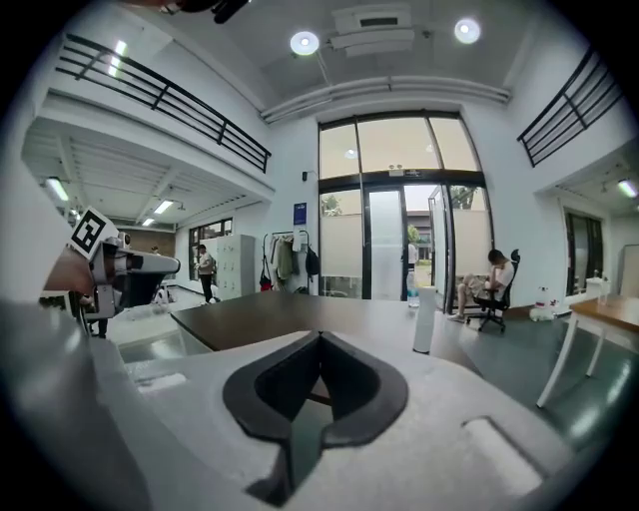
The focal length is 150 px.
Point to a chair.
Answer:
[496, 302]

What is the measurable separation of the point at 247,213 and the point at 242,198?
41.7 centimetres

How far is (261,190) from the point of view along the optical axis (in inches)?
110.54

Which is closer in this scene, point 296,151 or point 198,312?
point 198,312

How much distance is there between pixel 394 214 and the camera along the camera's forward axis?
257.3cm

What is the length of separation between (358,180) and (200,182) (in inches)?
124.42

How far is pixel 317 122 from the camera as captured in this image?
2.94 m

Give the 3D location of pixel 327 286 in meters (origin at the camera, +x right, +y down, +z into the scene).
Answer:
(0.143, 0.616, 3.060)

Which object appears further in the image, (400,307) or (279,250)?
(279,250)

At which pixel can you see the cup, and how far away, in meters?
[424,320], 0.368 meters

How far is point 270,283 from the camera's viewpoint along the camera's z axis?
2.87 metres

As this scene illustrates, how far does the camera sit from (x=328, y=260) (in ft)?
9.98

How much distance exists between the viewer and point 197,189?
2584mm

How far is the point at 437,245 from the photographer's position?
259.7cm

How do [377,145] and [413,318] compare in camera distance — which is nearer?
[413,318]

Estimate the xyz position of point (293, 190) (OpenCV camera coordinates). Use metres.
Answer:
(-0.581, -1.393, 2.974)

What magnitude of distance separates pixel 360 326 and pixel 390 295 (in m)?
2.37

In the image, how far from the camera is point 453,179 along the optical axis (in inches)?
81.76

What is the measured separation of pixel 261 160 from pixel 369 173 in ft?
7.90
